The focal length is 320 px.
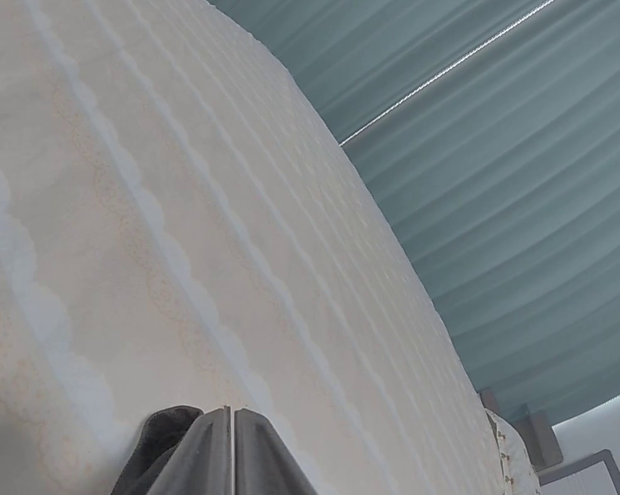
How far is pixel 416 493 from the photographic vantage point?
0.282m

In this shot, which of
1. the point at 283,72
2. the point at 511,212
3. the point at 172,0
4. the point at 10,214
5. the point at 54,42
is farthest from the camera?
the point at 511,212

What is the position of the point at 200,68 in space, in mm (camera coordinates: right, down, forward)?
(-122, -216, 342)

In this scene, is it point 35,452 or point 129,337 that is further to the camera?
point 129,337

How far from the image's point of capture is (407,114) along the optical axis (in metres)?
1.238

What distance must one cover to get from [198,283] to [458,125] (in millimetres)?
1294

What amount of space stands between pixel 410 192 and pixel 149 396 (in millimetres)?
1321

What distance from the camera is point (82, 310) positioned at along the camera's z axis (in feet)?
0.329

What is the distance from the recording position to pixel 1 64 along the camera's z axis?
0.340ft

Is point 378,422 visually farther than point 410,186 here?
No

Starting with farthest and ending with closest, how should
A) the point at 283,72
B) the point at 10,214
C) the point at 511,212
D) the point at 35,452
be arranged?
the point at 511,212 → the point at 283,72 → the point at 10,214 → the point at 35,452

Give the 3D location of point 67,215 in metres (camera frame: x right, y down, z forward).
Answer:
(-0.101, -0.014, 0.111)

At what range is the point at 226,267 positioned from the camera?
0.194 metres

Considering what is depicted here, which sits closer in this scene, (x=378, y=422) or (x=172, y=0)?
(x=378, y=422)

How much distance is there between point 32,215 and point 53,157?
3.8 centimetres

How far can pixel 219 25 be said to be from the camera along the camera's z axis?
580mm

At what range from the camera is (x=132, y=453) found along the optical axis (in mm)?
91

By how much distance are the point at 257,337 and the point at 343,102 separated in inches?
51.47

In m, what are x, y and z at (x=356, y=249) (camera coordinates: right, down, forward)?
(0.069, 0.002, 0.493)

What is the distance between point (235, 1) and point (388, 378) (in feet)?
5.610

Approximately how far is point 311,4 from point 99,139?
1.478 m

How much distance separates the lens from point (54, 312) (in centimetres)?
8.9

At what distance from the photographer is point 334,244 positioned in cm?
41.2
